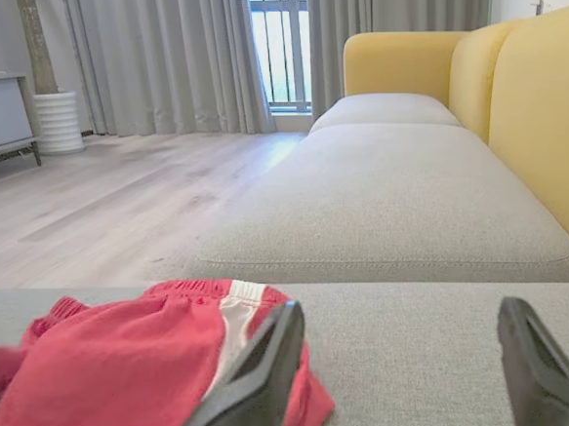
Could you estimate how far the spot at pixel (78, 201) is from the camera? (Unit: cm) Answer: About 233 cm.
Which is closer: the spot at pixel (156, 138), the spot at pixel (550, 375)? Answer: The spot at pixel (550, 375).
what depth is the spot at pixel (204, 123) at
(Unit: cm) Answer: About 398 cm.
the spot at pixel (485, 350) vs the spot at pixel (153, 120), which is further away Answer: The spot at pixel (153, 120).
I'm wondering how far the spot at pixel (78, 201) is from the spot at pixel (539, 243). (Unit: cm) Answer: About 211 cm.
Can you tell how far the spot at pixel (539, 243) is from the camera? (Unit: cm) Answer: About 59 cm.
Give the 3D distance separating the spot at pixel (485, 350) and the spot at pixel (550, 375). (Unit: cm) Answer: About 26 cm.
